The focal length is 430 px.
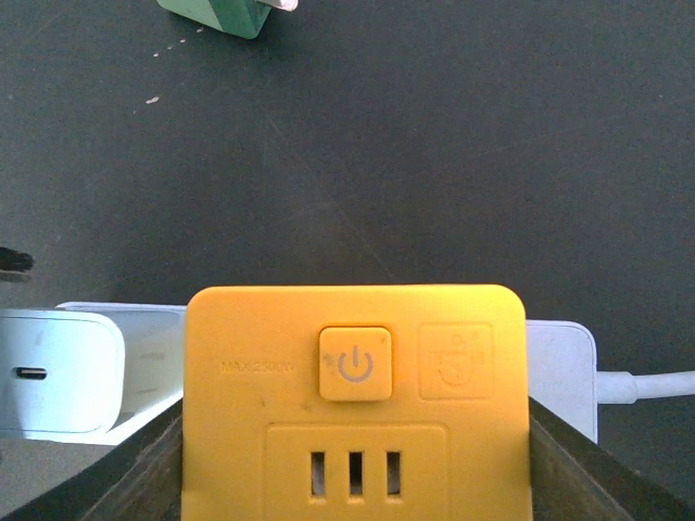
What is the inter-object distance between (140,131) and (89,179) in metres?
0.028

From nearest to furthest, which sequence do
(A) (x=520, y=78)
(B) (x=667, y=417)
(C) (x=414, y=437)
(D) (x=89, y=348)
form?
(C) (x=414, y=437) → (D) (x=89, y=348) → (B) (x=667, y=417) → (A) (x=520, y=78)

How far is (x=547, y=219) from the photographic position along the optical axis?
0.161 m

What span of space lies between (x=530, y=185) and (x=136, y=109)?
16.2cm

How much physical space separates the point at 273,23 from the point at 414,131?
0.076 meters

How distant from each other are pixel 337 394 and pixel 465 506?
0.028 meters

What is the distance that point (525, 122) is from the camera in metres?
0.167

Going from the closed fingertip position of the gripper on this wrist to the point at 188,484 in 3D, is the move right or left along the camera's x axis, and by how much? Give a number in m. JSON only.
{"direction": "left", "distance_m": 0.028}

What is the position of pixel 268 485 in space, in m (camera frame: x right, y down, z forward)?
(-0.012, 0.037, 0.069)

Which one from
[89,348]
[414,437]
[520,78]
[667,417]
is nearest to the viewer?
[414,437]

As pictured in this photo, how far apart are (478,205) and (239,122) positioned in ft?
0.330

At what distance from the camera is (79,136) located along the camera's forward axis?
0.570 ft

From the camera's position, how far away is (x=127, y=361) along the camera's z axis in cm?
9.2

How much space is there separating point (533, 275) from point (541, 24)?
104 millimetres

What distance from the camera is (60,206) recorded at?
170 mm

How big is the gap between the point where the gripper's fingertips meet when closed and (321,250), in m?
0.078

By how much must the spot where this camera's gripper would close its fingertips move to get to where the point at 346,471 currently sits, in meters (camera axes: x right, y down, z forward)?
(-0.002, 0.001, -0.026)

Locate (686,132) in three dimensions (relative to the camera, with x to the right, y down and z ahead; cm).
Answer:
(13.4, -5.0, 16.4)

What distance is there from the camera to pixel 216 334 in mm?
72

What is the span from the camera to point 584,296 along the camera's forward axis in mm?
157

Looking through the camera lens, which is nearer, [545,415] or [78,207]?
[545,415]

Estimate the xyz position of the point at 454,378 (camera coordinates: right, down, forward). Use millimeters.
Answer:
(19, 19, 71)

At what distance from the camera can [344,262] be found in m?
0.162

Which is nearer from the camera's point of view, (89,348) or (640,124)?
(89,348)

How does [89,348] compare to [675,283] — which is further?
[675,283]

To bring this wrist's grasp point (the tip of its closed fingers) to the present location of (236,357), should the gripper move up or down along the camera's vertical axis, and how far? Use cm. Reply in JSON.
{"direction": "up", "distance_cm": 1.7}

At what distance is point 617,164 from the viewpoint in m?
0.164
